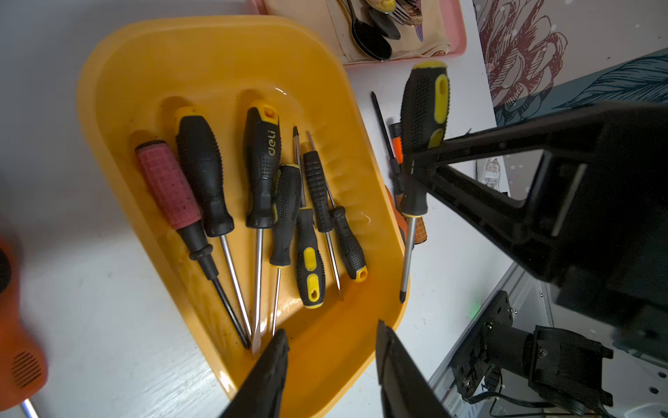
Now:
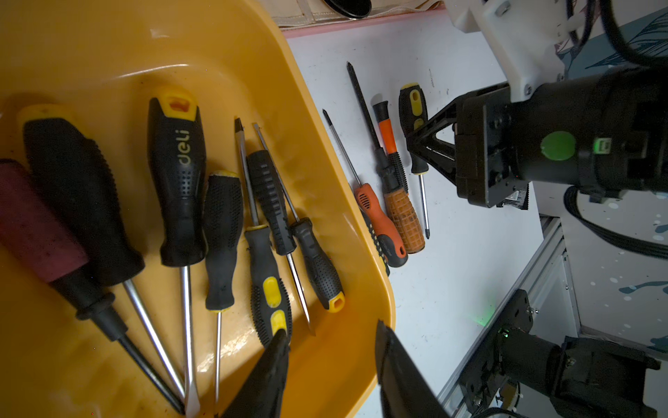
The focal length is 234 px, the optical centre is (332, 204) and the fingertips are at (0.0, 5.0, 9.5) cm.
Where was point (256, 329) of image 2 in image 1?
[298, 286]
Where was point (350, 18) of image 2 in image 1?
[377, 59]
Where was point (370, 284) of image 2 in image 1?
[389, 261]
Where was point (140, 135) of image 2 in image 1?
[240, 133]
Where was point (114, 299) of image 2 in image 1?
[212, 249]
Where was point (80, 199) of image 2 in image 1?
[203, 172]
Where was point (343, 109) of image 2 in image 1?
[368, 126]
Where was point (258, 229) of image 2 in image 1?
[304, 210]
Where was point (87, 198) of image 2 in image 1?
[211, 172]
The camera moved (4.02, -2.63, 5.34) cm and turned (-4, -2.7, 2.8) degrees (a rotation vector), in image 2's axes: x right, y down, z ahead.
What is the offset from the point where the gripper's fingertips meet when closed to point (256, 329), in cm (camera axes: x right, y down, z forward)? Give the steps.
In image 1: (298, 286)
Lens distortion: small
Corrected for the turn = (298, 286) rotated by (4, 2.7, -2.8) degrees = (313, 269)
Parallax in y = 269 - 329 = -60 px
Pixels from centre = 269 - 204 = 65 px
Depth = (focal length * move down - pixels from centre * move ahead) / parallax = (234 * (-2.63) - 65 * 5.34) / (-60) = (-615.42 - 347.1) / (-60) = -962.52 / (-60) = 16.0 cm
Right of the camera ≈ -5.2 cm
Down from the camera ≈ 8.0 cm
Offset = (right, down, depth) - fingertips = (-5.2, 8.0, 16.0) - (0.0, 5.0, 9.5) = (-5.2, 3.0, 6.5) cm
Between the fingers? no
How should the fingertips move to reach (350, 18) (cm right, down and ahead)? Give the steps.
In image 1: (377, 59)
Lens distortion: small
Corrected for the turn = (377, 59) rotated by (4, 2.7, -2.8) degrees = (383, 31)
Parallax in x = 383 - 350 = 33 px
Pixels from centre = 383 - 332 = 51 px
Depth = (focal length * move right - pixels from centre * move ahead) / parallax = (234 * 4.02 - 51 * 5.34) / 33 = (940.68 - 272.34) / 33 = 668.34 / 33 = 20.3 cm
Right of the camera ≈ 1.6 cm
Down from the camera ≈ -15.2 cm
Offset = (right, down, depth) - fingertips = (1.6, -15.2, 20.3) - (0.0, 5.0, 9.5) = (1.6, -20.2, 10.8) cm
Between the fingers? no
